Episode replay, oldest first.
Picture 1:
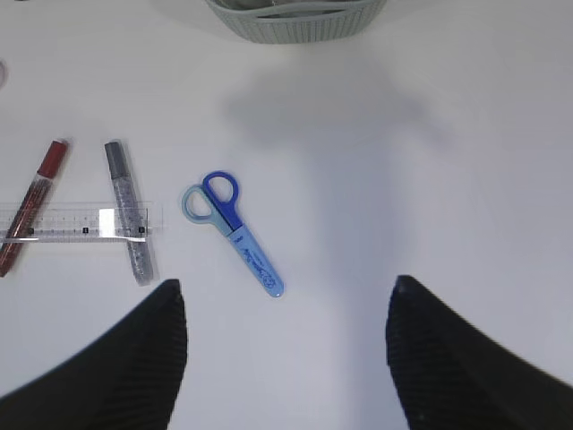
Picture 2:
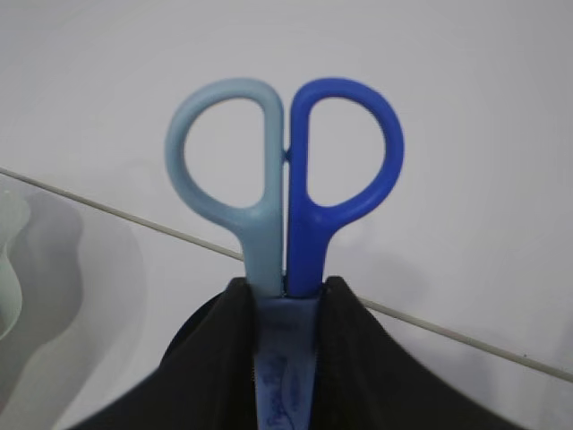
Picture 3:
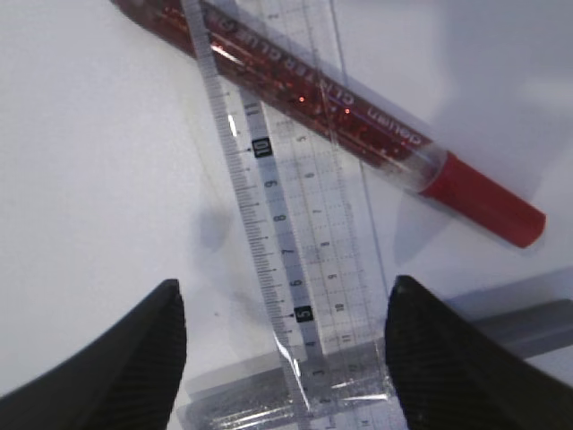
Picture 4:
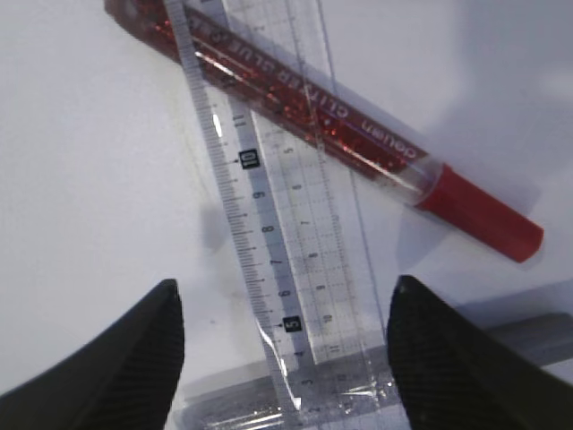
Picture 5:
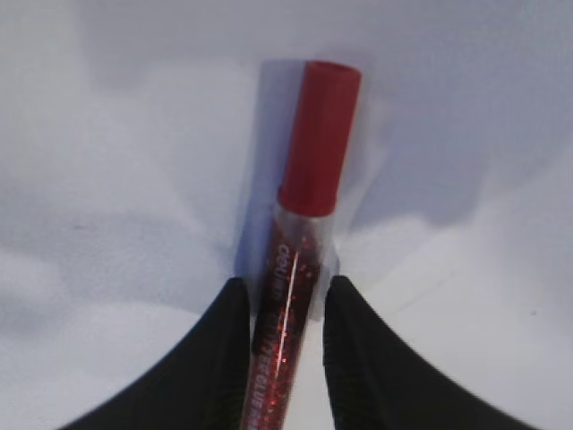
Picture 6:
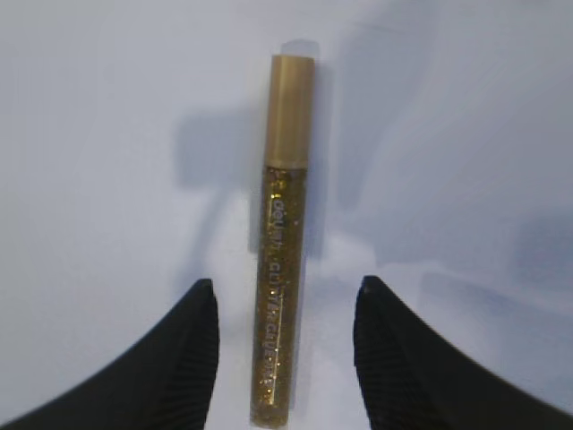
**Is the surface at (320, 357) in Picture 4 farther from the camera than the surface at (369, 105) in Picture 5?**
yes

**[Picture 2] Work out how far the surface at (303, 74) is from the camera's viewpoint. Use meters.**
0.445

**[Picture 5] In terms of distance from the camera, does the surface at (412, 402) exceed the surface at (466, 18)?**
no

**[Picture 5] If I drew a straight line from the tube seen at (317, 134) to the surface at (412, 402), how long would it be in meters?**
0.053

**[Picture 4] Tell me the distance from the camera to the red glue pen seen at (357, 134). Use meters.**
0.113

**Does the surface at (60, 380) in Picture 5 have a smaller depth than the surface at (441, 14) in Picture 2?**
yes

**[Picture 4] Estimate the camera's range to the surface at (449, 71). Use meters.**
0.117

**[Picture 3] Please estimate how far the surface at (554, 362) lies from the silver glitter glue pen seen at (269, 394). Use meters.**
0.092

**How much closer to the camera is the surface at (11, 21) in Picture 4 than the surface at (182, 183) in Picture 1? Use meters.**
0.273

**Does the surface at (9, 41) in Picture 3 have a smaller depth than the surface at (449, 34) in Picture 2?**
yes

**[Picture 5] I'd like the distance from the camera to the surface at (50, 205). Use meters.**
0.110

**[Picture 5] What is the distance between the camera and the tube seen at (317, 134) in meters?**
0.093

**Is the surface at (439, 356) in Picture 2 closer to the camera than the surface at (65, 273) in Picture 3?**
no

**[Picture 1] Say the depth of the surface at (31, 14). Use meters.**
0.417

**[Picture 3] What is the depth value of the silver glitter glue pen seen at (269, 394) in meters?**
0.142

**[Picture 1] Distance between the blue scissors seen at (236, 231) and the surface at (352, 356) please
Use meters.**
0.146

